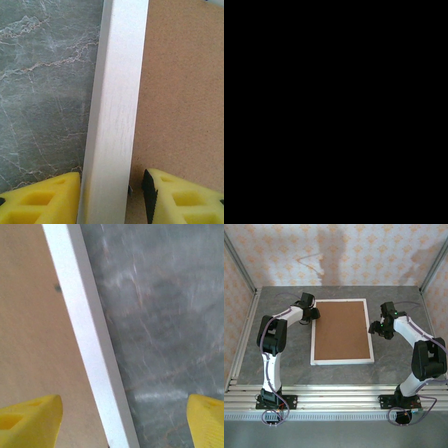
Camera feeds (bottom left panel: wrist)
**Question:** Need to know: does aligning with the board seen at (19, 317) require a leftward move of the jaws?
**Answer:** Yes.

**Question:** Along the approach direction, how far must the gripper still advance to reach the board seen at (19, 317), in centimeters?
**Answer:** Approximately 9.4 cm.

